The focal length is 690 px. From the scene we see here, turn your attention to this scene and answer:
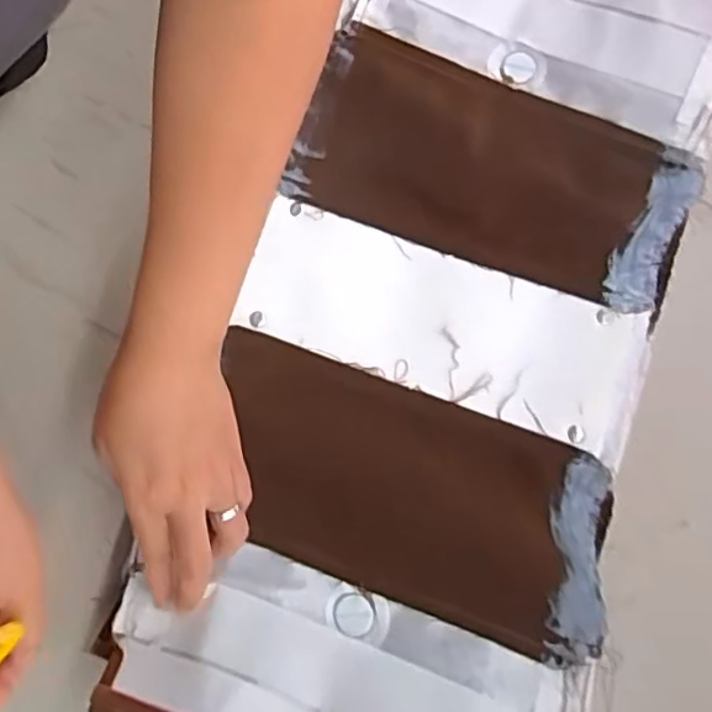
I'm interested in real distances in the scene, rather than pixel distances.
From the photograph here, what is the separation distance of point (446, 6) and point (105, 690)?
429mm

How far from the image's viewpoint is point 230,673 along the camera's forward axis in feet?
1.202

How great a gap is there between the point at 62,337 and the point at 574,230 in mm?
329

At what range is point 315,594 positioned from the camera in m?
0.400

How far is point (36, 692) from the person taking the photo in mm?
399

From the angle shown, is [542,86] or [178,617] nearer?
[178,617]

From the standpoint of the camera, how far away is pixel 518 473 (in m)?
0.435

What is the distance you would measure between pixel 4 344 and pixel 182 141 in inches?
8.38

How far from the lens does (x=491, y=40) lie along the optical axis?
42.9cm

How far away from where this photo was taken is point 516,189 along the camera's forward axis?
43.8cm

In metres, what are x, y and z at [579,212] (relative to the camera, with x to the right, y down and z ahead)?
(0.135, -0.093, 0.445)

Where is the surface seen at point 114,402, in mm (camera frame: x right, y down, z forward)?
(-120, 22, 335)

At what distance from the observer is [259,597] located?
0.391 metres

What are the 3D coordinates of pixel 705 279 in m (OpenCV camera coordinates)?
(0.216, -0.054, 0.471)

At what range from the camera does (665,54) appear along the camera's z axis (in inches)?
17.07

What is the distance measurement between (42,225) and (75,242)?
0.026 meters

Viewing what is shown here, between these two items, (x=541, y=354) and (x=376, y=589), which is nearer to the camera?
(x=376, y=589)

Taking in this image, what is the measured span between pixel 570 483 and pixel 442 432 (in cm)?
7.8

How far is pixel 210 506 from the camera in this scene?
35.5 cm

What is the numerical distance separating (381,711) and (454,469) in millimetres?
128
